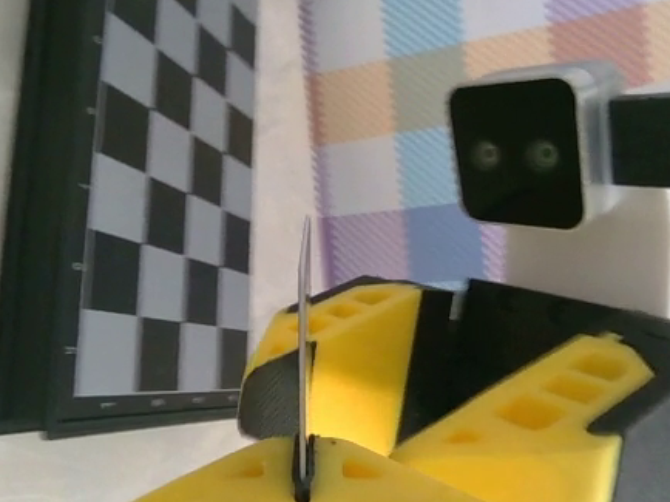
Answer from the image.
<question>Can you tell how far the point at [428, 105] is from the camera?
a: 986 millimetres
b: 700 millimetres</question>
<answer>b</answer>
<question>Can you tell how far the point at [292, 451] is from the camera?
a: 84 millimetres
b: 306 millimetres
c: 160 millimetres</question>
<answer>a</answer>
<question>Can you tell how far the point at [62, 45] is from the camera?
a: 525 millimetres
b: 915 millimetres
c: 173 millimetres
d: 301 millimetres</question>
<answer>d</answer>
